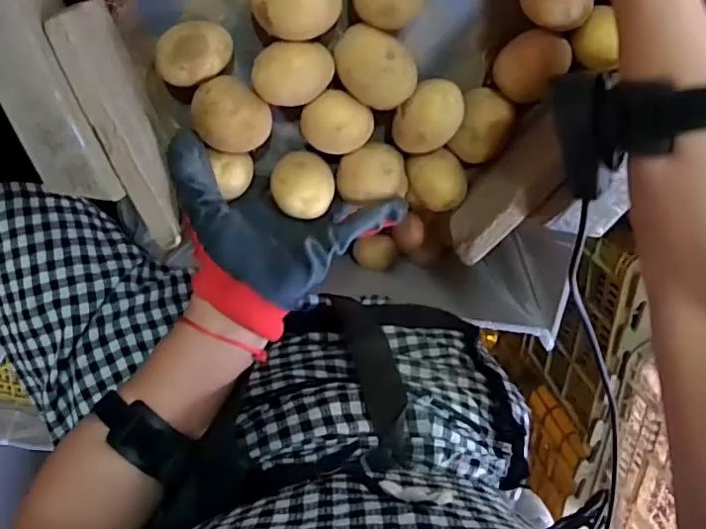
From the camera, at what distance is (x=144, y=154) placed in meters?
0.367

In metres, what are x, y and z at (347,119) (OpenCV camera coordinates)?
(-0.004, -0.100, 0.410)

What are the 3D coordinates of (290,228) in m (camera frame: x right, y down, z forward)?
(-0.044, -0.025, 0.429)

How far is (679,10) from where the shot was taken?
23.5cm

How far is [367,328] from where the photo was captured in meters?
0.469

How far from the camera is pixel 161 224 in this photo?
370mm

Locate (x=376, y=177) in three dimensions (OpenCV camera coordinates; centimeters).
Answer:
(1.7, -6.3, 43.6)

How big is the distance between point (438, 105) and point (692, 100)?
0.183m

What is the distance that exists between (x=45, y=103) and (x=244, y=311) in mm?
179

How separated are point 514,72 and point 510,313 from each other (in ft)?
1.097

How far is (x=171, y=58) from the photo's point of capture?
36.4 centimetres

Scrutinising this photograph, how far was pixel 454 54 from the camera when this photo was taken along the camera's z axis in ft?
1.390

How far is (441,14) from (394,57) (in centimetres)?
6.1

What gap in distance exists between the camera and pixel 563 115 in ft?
1.012

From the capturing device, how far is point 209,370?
0.378 meters

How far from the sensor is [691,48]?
23.7cm

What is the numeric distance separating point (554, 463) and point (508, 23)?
85.6cm
